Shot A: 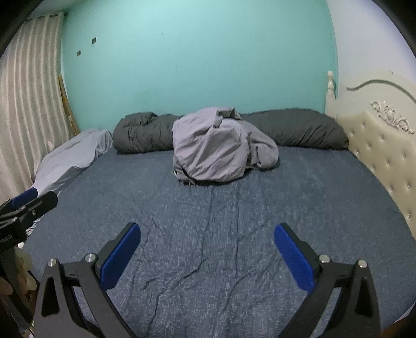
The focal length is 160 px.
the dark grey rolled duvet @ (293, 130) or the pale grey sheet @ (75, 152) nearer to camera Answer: the dark grey rolled duvet
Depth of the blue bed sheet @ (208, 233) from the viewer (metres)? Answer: 0.49 meters
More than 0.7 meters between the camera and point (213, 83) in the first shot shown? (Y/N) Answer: Y
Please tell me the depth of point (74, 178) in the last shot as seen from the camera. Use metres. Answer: 0.90 meters
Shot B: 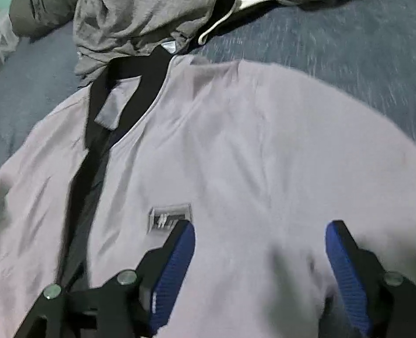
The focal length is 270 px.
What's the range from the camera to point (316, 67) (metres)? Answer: 0.28 meters
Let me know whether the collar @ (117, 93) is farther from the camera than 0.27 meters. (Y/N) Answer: Y
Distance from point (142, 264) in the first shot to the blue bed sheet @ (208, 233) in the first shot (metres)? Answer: 0.23 meters
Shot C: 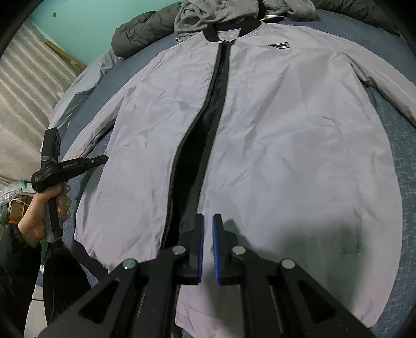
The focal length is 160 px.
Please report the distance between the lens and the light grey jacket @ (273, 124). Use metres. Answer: 0.16 meters
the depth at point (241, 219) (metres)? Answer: 0.14 meters
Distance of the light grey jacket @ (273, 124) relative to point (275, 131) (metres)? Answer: 0.01 meters
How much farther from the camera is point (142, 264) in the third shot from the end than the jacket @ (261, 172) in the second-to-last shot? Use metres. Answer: 0.18 meters
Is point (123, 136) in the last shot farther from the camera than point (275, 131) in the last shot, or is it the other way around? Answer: point (123, 136) in the last shot
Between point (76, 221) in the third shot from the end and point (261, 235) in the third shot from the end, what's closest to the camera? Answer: point (261, 235) in the third shot from the end
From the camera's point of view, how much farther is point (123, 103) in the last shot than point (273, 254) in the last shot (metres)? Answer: 0.21 meters
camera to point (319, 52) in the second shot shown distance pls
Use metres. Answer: 0.30 meters
